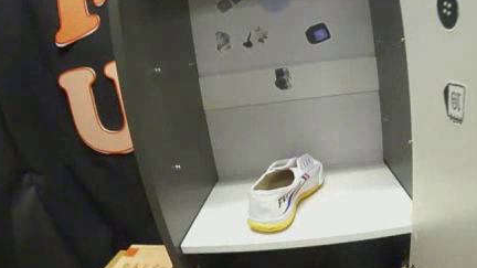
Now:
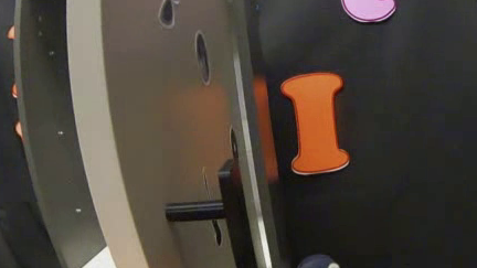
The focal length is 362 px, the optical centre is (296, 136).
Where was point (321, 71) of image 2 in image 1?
hidden
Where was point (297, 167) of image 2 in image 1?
hidden
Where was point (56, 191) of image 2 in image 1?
[156, 145]
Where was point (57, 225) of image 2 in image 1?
[157, 185]
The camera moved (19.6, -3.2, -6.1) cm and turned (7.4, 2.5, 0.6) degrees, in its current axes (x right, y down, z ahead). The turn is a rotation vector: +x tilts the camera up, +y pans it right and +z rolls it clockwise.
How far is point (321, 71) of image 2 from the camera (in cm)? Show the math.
Same point in image 1: hidden, so can't triangulate
Estimated depth ≈ 99.5 cm
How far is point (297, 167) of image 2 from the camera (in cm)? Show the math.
Same point in image 1: hidden, so can't triangulate
Estimated depth ≈ 102.3 cm
